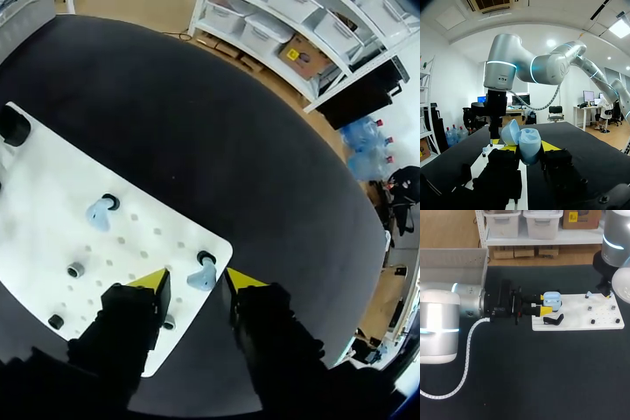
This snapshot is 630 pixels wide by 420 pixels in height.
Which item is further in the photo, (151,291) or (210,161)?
(210,161)

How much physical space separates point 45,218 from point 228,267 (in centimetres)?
15.7

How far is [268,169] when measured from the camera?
0.544ft

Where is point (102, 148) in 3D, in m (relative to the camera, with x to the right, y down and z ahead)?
(-0.086, -0.050, 0.126)

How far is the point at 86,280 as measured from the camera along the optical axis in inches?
4.36

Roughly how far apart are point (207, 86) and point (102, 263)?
0.19 m

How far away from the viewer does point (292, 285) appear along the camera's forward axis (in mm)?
167

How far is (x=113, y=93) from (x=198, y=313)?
0.693ft

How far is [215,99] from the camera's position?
0.16 metres

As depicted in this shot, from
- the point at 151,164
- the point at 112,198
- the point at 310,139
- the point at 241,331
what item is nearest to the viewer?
the point at 241,331

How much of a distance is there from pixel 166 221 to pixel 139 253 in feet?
0.10

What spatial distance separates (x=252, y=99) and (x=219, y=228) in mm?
140

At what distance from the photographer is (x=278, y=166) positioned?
0.17m

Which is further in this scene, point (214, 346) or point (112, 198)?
point (214, 346)

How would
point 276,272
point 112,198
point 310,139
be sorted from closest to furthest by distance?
point 112,198 → point 276,272 → point 310,139

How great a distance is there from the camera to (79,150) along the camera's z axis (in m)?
0.11

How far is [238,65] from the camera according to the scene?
1083mm

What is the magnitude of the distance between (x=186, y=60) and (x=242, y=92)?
7.2 centimetres

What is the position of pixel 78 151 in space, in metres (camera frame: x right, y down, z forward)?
(-0.104, -0.045, 0.114)

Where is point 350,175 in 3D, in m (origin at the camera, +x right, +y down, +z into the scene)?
(0.208, -0.049, 0.212)

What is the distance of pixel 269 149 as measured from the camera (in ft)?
0.55

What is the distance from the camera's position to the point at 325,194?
0.19 m
